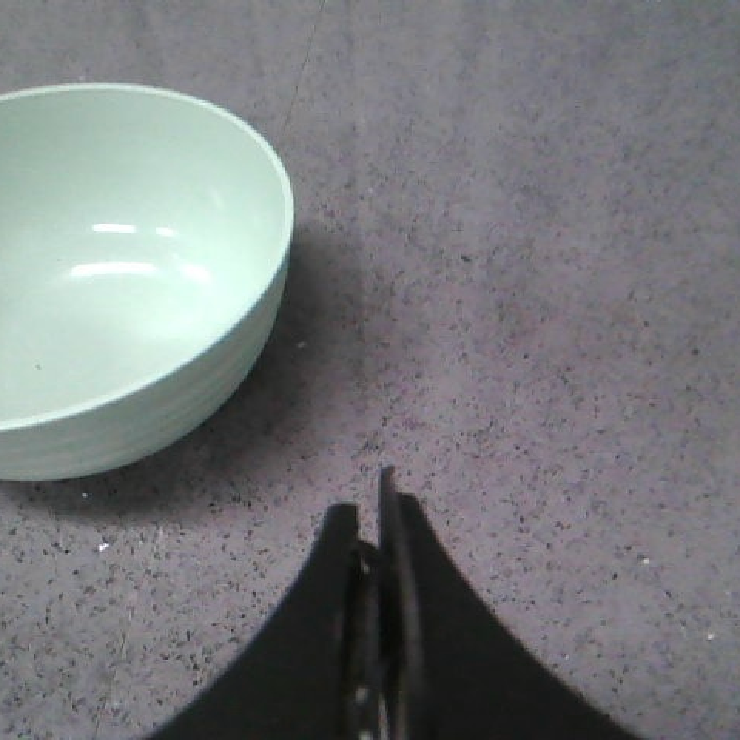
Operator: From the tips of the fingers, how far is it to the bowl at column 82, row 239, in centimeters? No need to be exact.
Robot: 32cm
